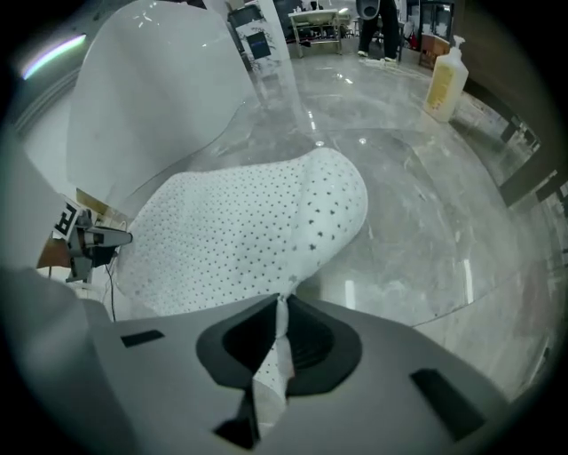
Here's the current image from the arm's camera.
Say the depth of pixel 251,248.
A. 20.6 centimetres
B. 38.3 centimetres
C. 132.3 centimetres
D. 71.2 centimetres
A.
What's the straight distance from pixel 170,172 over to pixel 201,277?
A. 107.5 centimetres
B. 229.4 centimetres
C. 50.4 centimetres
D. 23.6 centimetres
C.
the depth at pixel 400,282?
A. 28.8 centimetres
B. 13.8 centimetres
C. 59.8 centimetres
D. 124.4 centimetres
B.
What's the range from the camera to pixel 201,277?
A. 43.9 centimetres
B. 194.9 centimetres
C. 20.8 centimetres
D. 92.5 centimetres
C.
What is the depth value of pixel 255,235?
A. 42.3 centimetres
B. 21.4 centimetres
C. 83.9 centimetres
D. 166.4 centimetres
B.
